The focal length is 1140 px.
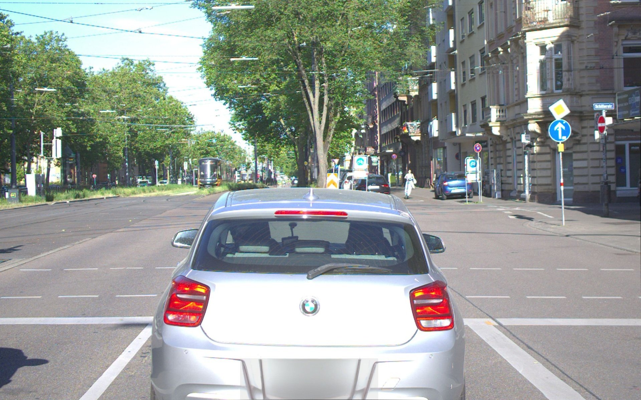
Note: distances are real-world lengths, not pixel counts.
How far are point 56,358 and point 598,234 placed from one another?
19.7 m

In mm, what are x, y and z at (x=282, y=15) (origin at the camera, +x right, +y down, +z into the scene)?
(-2126, -10613, 67566)

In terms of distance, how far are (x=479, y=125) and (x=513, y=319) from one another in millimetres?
60572

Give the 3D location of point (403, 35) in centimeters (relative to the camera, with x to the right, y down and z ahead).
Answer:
(477, -888, 6380)

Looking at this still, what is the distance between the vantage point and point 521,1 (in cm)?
5764

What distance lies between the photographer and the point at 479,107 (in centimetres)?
7167

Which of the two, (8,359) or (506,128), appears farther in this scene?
(506,128)

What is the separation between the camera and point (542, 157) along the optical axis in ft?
172

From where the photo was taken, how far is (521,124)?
57701 millimetres

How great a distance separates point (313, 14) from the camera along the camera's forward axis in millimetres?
73521

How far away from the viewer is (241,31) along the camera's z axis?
215ft

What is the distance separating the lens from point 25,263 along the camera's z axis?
18604mm

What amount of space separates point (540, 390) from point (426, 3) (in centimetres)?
6224

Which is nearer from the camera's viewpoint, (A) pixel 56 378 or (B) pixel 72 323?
(A) pixel 56 378

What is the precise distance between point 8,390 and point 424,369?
11.4 ft

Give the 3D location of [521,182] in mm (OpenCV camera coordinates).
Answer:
(10356, -672, 58276)

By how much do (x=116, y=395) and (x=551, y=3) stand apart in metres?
45.9

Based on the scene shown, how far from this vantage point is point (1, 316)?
39.2ft

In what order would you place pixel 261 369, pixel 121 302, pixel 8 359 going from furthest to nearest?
1. pixel 121 302
2. pixel 8 359
3. pixel 261 369

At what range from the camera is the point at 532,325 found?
450 inches

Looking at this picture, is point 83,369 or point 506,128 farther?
point 506,128

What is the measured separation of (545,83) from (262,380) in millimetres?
46486

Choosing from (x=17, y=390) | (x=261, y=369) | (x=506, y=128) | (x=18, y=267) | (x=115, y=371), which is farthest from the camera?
(x=506, y=128)
